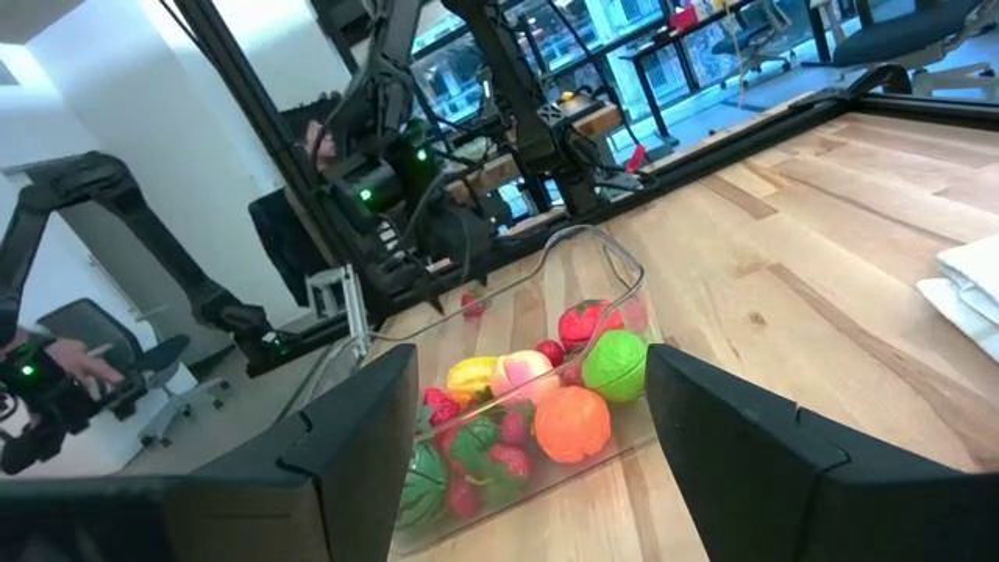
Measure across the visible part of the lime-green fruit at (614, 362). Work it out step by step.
Physical size ≈ 4.3 cm
Endpoints: (614, 331), (614, 401)
Size in the image = 401 − 331 = 70 px
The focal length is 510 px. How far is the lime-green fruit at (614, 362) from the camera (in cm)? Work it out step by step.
Depth = focal length × physical size ÷ size in the image = 510 × 4.3 ÷ 70 = 31.3 cm
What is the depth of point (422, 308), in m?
0.785
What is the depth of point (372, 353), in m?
0.716
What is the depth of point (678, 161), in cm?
77.8
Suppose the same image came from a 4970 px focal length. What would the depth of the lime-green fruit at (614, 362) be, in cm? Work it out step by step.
Depth = focal length × physical size ÷ size in the image = 4970 × 4.3 ÷ 70 = 305.3 cm
